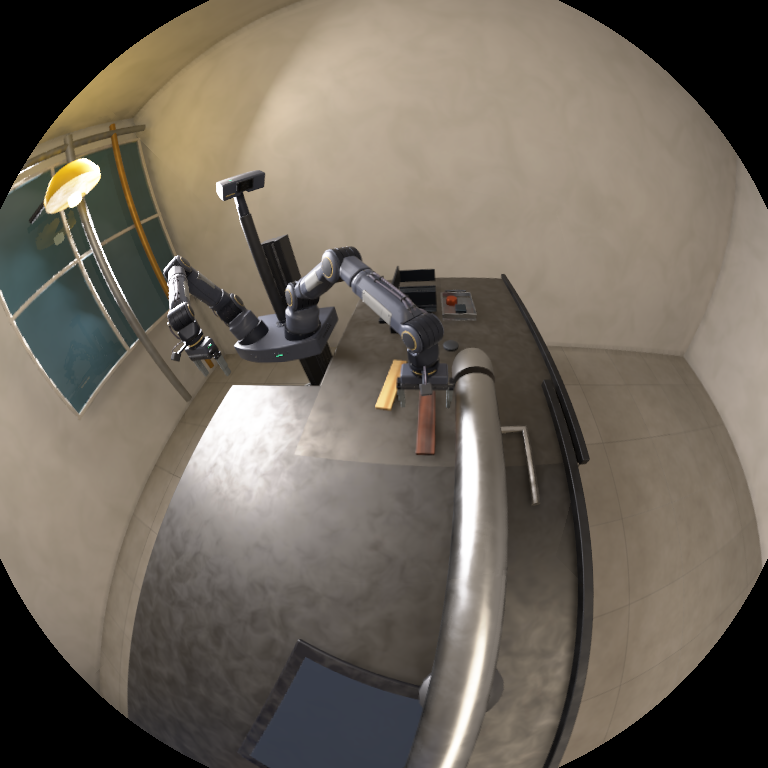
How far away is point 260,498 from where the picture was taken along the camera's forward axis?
0.607 metres

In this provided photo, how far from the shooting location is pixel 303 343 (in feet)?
3.170

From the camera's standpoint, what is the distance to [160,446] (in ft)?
5.743

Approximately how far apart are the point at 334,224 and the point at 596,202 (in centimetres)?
193.8

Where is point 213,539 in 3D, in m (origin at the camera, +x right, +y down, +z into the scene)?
(-0.488, 0.445, 0.516)

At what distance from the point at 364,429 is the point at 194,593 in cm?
73.6

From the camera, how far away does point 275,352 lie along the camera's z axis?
0.986m

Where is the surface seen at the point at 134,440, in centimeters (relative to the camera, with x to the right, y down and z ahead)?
(-224.5, 50.8, 145.7)

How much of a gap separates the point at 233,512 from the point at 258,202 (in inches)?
79.56

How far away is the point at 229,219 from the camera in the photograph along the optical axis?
4.993 ft

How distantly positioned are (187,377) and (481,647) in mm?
2998

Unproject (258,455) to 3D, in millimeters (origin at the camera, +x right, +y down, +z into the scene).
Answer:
(-395, 225, 712)

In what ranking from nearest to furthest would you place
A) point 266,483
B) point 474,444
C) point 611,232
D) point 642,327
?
point 474,444, point 266,483, point 611,232, point 642,327

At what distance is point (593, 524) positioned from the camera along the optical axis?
930 mm

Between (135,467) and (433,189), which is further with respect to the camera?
(135,467)

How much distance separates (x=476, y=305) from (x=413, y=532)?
1022 millimetres

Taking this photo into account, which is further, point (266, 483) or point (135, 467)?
point (135, 467)

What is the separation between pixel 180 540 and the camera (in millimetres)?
503

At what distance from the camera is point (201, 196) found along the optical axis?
133.7 centimetres

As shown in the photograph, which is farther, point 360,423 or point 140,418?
point 140,418

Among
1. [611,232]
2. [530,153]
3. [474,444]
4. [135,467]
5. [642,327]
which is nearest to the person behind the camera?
[474,444]

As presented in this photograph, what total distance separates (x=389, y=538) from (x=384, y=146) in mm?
1939

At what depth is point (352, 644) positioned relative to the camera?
328 mm
